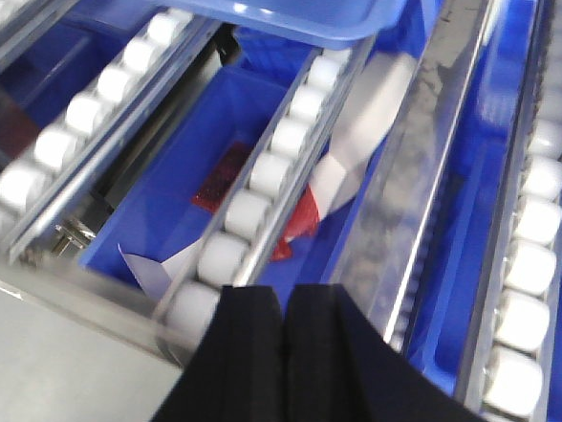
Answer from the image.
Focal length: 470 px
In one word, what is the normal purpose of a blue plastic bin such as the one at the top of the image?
Storage
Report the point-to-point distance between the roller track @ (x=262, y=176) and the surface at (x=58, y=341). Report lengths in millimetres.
980 mm.
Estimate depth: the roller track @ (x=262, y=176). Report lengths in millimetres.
325 mm.
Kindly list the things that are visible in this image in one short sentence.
Visible are metal rails, white rollers, blue plastic bins, some white and red items, and a dark gripper.
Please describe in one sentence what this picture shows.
The picture shows a close, tilted view of metal rails lined with white rollers, with blue plastic surfaces between and beneath them and a dark gripper at the bottom edge.
